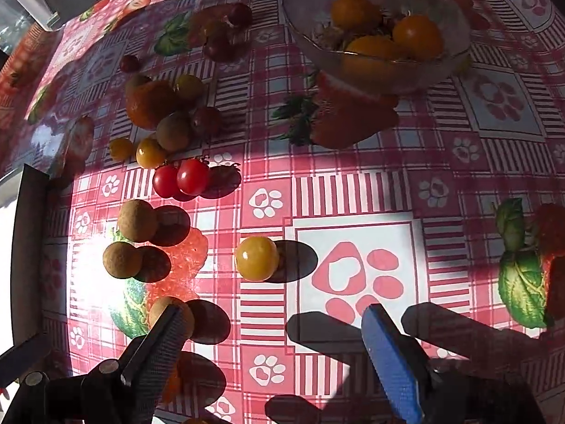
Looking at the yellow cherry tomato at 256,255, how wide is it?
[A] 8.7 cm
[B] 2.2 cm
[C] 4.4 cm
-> [B] 2.2 cm
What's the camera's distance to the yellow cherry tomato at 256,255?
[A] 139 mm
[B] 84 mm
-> [A] 139 mm
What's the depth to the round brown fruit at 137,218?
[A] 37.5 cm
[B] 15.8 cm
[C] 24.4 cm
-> [B] 15.8 cm
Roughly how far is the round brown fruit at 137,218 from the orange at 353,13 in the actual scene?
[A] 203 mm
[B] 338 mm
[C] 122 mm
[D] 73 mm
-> [A] 203 mm
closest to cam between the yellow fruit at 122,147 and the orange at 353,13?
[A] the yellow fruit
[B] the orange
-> [B] the orange
